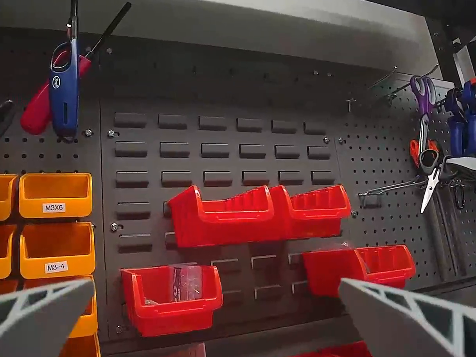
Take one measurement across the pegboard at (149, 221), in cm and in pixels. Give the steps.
Actual size ~ 52.1 cm
Edges: (118, 37), (170, 344)
Size in the image = sqrt((170 - 118)**2 + (344 - 37)**2) = 311 px
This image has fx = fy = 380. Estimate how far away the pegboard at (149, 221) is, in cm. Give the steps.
Distance from the camera = focal length * actual size / size in the image = 380 * 52.1 / 311 = 63.7 cm
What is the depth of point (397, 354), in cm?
8.4
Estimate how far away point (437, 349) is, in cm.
7.1
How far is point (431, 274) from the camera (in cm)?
77.9
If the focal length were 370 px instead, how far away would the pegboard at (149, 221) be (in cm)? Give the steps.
Distance from the camera = focal length * actual size / size in the image = 370 * 52.1 / 311 = 62.0 cm
